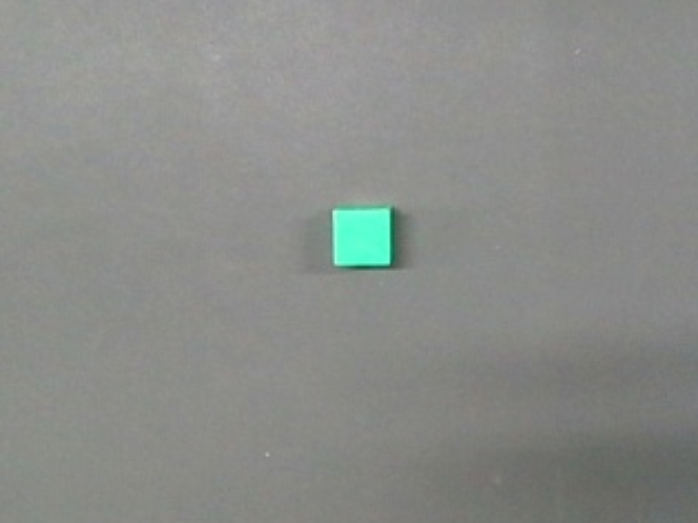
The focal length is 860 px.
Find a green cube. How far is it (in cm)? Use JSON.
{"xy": [360, 224], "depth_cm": 54.5}
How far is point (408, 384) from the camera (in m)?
0.58
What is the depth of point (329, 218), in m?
0.57
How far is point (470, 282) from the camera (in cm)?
57.3
